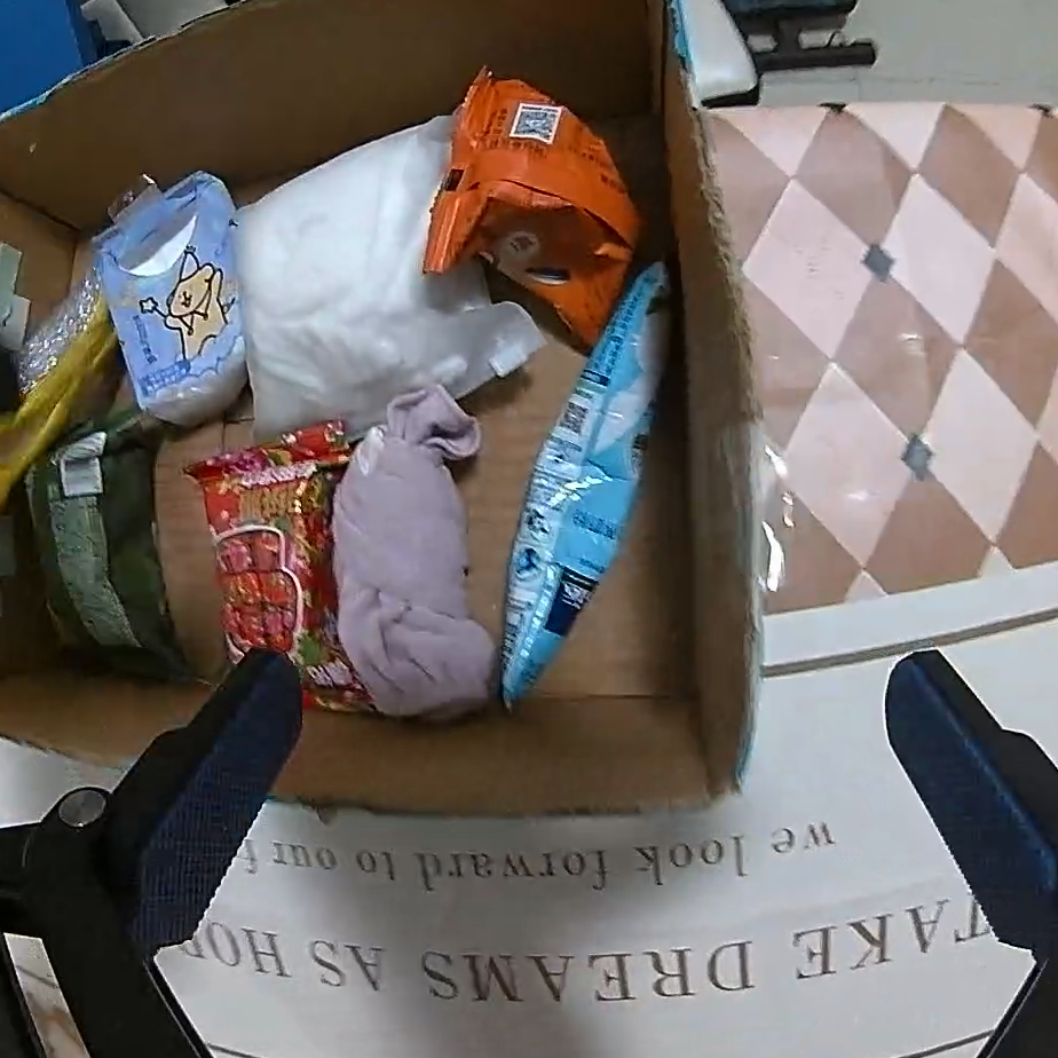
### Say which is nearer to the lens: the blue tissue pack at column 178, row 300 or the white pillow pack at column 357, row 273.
The white pillow pack

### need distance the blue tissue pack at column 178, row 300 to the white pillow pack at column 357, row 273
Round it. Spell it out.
Ten centimetres

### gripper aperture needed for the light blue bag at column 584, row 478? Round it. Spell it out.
Four centimetres

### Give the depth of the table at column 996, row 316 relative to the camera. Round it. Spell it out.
Twenty-six centimetres

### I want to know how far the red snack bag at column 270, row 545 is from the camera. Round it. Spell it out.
Twenty-three centimetres

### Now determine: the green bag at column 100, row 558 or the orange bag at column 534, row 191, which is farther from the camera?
The green bag

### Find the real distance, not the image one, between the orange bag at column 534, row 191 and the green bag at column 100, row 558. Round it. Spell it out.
Twenty-two centimetres

